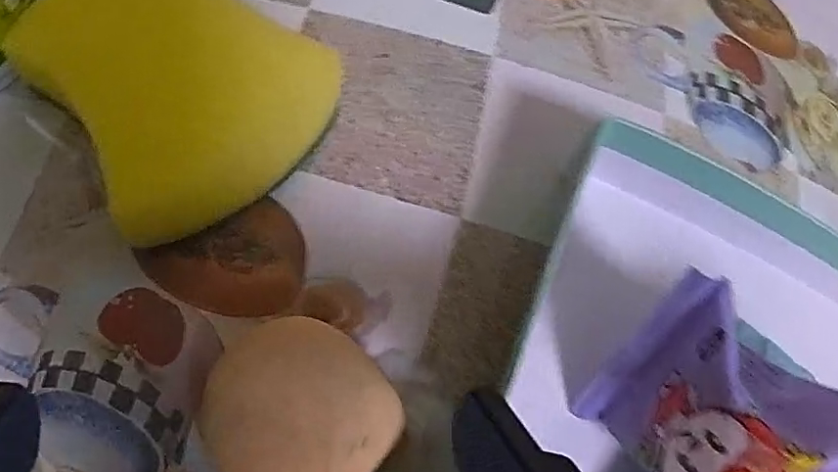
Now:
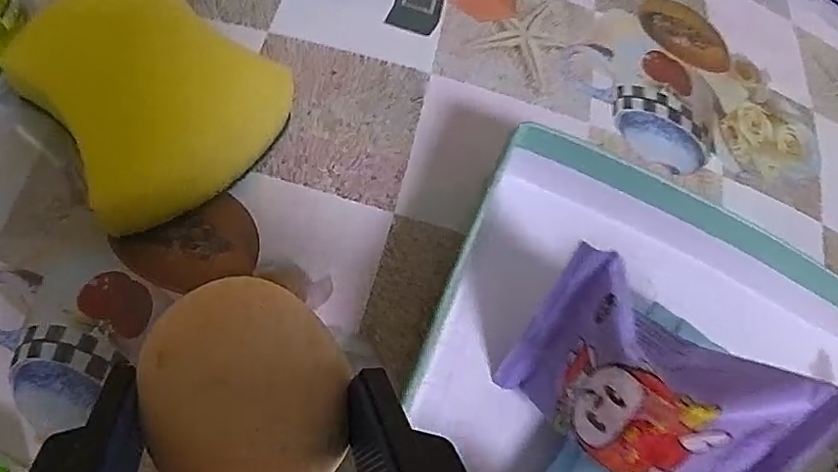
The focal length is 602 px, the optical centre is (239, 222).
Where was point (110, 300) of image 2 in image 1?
[136, 321]
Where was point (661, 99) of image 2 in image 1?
[734, 88]
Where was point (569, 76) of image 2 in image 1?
[640, 61]
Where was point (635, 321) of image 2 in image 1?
[737, 355]
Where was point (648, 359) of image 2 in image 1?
[754, 402]
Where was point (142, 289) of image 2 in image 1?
[173, 309]
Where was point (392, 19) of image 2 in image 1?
out of view
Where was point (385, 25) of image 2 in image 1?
[440, 1]
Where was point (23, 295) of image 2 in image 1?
[37, 315]
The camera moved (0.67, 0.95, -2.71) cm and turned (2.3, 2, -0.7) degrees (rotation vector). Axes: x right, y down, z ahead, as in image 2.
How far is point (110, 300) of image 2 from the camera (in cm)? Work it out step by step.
In image 1: (136, 321)
Lens distortion: small
Corrected for the turn = (136, 321) rotated by (-2.3, -2, 0.7) degrees = (112, 345)
Disparity in y = 345 - 300 = 45 px
Pixels from centre = 345 - 222 = 123 px
Depth = (focal length * move down - pixels from centre * move ahead) / disparity = (602 * 0.95 - 123 * (-2.71)) / 45 = (571.9 - (-333.33)) / 45 = 905.23 / 45 = 20.1 cm
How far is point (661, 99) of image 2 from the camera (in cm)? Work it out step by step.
In image 1: (734, 88)
Lens distortion: too large to triangulate
Depth by eye: about 20.2 cm
